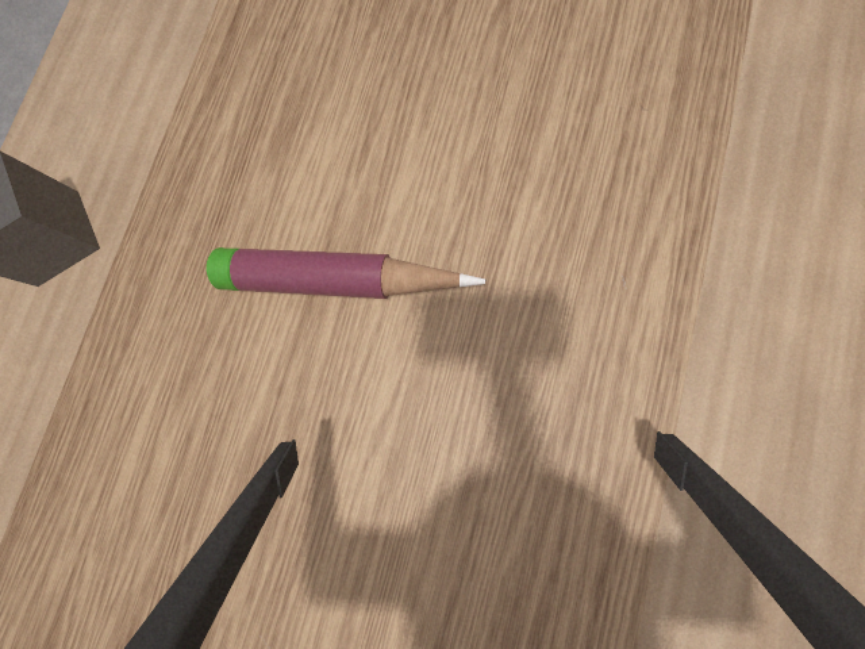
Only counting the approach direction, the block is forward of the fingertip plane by 0.06 metres.
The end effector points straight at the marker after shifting 0.05 metres to the left and 0.05 metres up.
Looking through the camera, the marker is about 0.16 metres away.
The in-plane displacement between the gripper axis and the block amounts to 0.17 metres to the left and 0.06 metres up.
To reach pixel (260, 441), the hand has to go left.
